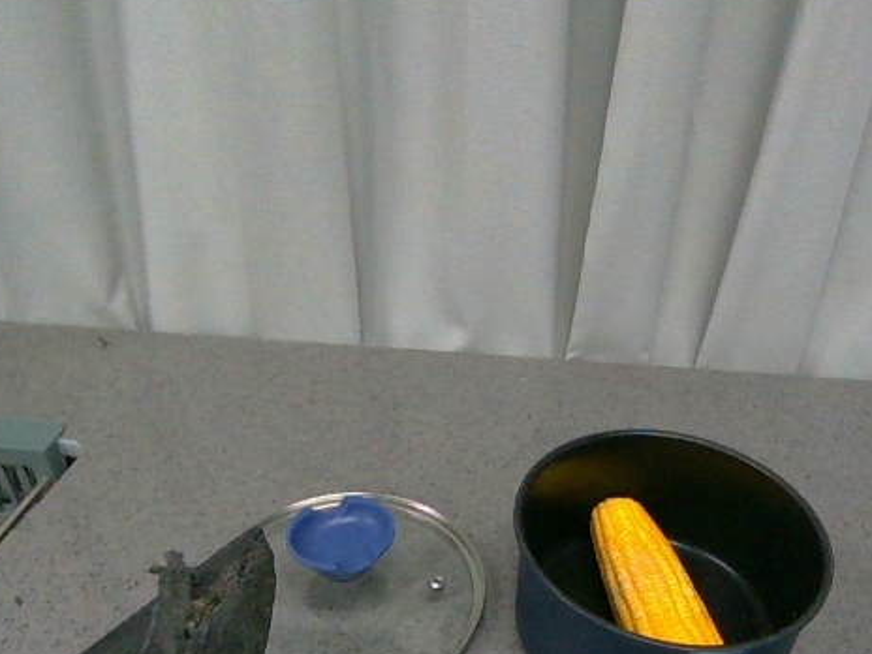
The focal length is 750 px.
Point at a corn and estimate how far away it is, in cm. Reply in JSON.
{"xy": [656, 604], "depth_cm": 38.7}
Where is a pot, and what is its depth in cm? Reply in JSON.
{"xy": [752, 547], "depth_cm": 46.1}
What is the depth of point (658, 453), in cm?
47.4
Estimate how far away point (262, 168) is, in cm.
62.6
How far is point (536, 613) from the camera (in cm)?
39.2
